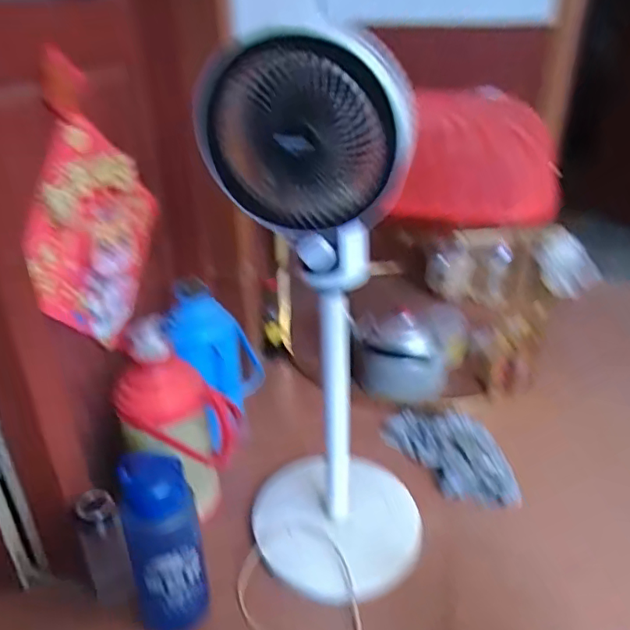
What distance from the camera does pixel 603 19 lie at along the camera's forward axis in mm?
1642

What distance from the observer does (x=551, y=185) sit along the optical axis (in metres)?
1.297

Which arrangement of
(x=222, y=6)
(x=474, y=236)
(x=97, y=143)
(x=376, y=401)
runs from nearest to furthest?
(x=97, y=143), (x=474, y=236), (x=376, y=401), (x=222, y=6)

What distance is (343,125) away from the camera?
587 mm

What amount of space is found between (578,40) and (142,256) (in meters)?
1.368

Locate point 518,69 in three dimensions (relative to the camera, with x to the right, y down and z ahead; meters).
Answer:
(0.550, -0.666, 1.531)

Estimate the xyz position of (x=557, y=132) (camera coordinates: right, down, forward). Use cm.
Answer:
(74.2, -55.9, 172.9)

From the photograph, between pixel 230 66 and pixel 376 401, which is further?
pixel 376 401

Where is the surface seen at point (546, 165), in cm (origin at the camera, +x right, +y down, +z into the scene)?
(52.9, -34.0, 129.0)

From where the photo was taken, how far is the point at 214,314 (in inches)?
41.55

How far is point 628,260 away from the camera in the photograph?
1.851 metres

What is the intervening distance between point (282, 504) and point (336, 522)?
0.109 meters

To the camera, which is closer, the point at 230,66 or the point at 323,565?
the point at 230,66

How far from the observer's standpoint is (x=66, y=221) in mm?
870

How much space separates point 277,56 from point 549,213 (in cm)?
94.5

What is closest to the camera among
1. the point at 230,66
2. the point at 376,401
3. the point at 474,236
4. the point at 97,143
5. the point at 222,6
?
the point at 230,66

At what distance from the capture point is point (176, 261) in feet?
3.938

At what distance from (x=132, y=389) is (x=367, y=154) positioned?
53.2 centimetres

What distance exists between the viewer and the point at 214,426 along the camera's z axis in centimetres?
94.8

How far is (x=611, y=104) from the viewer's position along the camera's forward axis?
1775 millimetres

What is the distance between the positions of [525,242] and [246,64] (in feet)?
2.548

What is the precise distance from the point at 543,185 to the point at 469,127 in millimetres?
214

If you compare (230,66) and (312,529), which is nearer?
(230,66)
